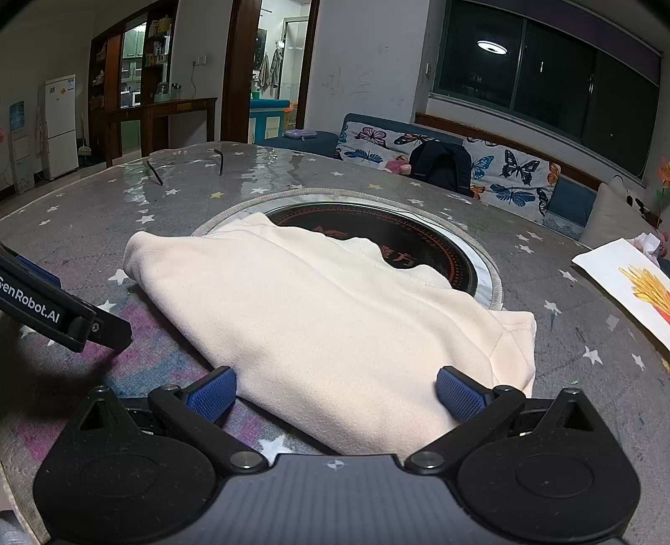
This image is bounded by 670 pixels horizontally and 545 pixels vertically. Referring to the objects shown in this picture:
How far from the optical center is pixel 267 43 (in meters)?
2.966

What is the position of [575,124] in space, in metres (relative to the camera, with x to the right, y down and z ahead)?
(1.989, -1.419, 1.711)

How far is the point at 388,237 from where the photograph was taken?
341 mm

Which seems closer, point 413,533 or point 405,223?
point 413,533

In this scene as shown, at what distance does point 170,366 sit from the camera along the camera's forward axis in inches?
6.18

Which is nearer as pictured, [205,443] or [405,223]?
[205,443]

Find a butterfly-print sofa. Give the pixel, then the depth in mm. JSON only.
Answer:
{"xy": [513, 178], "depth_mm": 1449}

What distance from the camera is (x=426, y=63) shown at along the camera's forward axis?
169.1 cm

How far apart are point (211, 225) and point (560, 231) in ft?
6.323

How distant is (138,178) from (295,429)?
1.697 feet

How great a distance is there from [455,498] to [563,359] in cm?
22.3

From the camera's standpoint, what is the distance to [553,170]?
135.5 centimetres

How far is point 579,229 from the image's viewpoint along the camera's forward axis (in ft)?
4.661

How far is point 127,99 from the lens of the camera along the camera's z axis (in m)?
3.096

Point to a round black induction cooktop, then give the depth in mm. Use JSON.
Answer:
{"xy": [389, 239], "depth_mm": 336}

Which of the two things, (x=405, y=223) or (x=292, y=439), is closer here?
(x=292, y=439)

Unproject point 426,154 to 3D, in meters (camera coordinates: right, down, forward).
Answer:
(0.419, -0.659, 1.308)

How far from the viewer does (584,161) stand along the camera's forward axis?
5.525 feet

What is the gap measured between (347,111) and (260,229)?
204.8 centimetres
